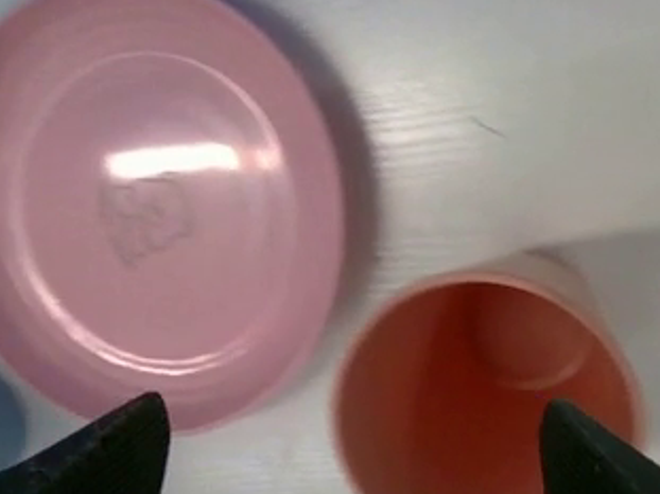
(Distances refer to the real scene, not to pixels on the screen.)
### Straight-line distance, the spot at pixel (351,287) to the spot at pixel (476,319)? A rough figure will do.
About 6 cm.

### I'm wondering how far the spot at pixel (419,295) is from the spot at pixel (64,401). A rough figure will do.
About 22 cm.

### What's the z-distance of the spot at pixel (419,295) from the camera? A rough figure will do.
About 24 cm.

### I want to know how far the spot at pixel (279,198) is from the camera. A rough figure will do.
About 36 cm.

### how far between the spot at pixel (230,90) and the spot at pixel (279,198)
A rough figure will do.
About 5 cm.

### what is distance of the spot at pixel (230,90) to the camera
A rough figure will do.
About 36 cm.

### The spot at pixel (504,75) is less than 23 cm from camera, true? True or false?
False.

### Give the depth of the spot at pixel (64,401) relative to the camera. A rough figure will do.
About 39 cm.

